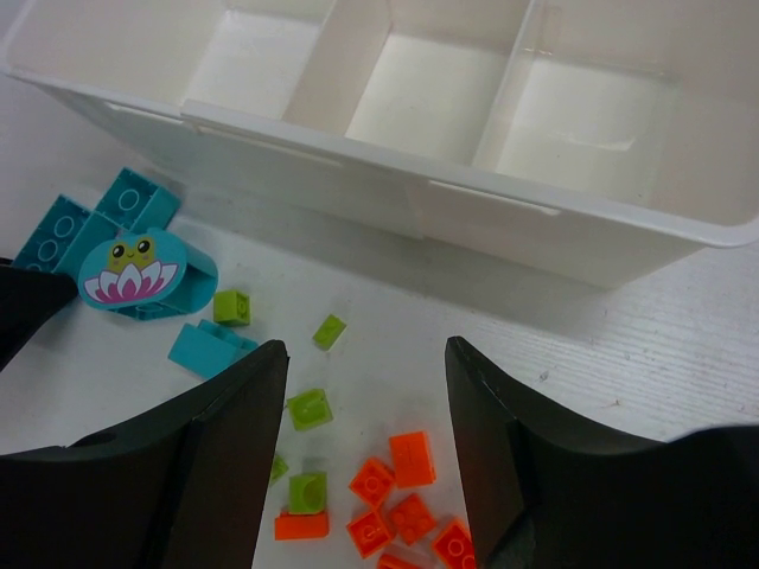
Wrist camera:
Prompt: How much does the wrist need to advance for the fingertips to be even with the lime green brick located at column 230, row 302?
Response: 6.7 cm

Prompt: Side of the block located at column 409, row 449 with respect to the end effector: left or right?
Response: right

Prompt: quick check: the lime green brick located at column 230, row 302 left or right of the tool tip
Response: left

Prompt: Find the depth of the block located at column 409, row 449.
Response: 20.3 cm

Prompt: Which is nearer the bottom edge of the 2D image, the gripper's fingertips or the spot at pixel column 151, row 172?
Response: the gripper's fingertips

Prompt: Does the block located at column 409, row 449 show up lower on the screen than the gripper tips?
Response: yes

